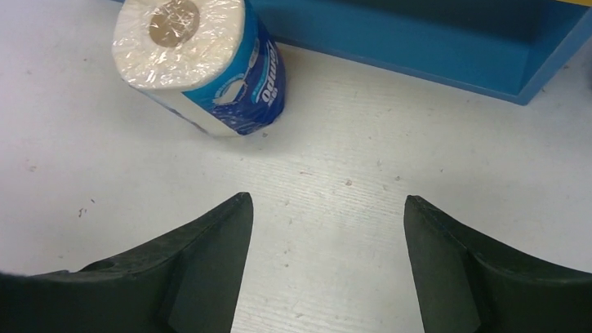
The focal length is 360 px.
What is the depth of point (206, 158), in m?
0.345
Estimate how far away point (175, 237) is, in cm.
9.5
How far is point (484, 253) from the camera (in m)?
0.084
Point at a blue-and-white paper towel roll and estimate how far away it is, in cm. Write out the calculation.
Pixel: (196, 54)
Endpoints: (139, 90), (258, 20)
Span in the image = sqrt((258 - 139)^2 + (90 - 20)^2) = 138 px
Real span ≈ 9.9 cm
Depth = focal length * real span / span in the image = 360 * 9.9 / 138 = 25.8 cm
